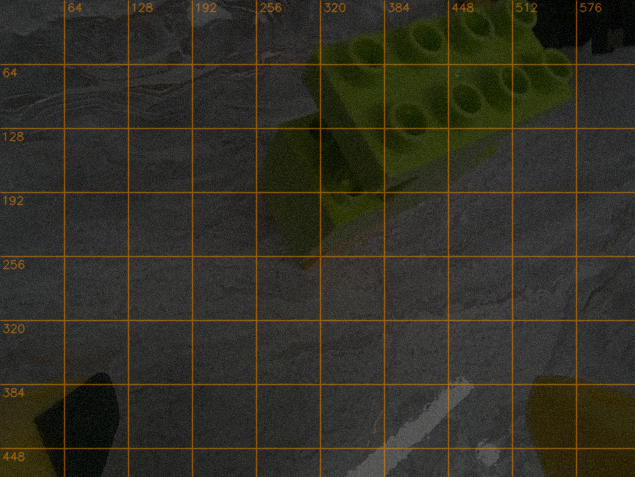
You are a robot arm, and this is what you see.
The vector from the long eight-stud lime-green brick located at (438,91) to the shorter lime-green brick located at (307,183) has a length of 3.9 centimeters.
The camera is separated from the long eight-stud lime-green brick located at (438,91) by 9.4 centimeters.
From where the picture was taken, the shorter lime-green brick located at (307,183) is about 11.3 centimeters away.
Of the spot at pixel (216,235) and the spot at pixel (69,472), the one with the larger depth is the spot at pixel (216,235).
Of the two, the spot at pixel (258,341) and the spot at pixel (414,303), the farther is the spot at pixel (414,303).
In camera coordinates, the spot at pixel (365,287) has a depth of 19.0 centimeters.
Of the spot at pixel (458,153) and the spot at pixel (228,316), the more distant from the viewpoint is the spot at pixel (228,316).
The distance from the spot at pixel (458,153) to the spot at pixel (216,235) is 10.9 centimeters.
